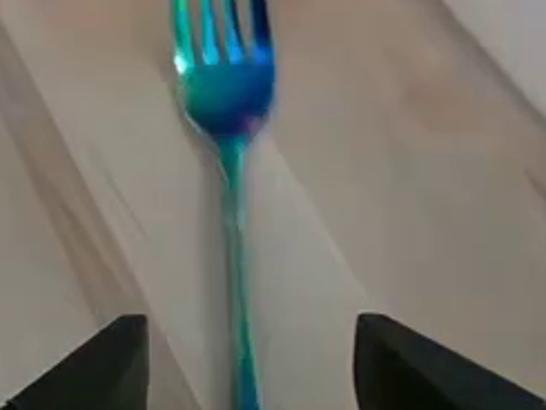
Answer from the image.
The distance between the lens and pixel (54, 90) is 181 millimetres.
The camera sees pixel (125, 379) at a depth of 83 millimetres.
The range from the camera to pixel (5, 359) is 163 millimetres.
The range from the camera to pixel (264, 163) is 172 millimetres.
